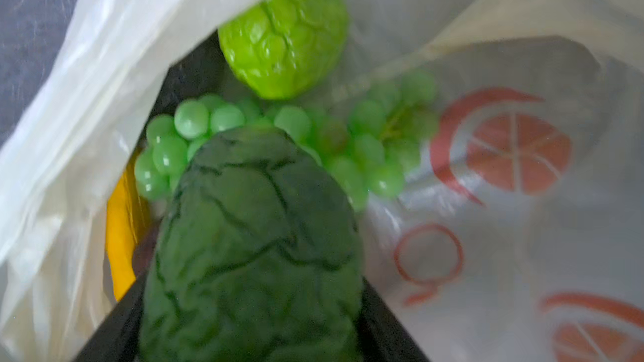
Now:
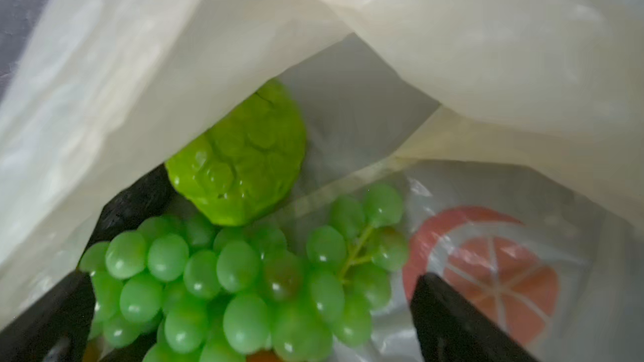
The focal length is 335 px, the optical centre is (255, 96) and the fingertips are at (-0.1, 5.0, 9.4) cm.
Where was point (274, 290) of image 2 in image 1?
[326, 142]
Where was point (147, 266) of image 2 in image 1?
[210, 129]
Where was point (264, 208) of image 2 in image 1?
[309, 84]
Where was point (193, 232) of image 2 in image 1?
[244, 108]
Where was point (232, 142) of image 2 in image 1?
[287, 18]
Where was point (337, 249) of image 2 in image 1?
[377, 118]
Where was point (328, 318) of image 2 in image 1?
[369, 168]
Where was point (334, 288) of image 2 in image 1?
[376, 145]
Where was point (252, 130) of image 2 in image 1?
[304, 9]
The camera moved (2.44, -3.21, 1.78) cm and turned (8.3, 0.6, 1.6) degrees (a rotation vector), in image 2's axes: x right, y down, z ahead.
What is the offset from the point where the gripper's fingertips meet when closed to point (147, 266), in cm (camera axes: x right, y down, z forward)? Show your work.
Same point in image 1: (210, 129)
Lens distortion: small, but non-square pixels can throw off triangulation
Depth by eye ≈ 15.3 cm
Right of the camera ≈ -4.9 cm
Down from the camera ≈ 7.3 cm
Offset = (right, down, depth) - fingertips = (-4.9, 7.3, 15.3) - (-0.1, 5.0, 9.4) = (-4.8, 2.3, 5.9) cm
Between the fingers? no
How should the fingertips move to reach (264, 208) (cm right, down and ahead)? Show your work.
Same point in image 1: (309, 84)
Lens distortion: small, but non-square pixels can throw off triangulation
Depth by eye ≈ 16.1 cm
Right of the camera ≈ 0.4 cm
Down from the camera ≈ 5.1 cm
Offset = (right, down, depth) - fingertips = (0.4, 5.1, 16.1) - (-0.1, 5.0, 9.4) = (0.5, 0.1, 6.7) cm
Between the fingers? no
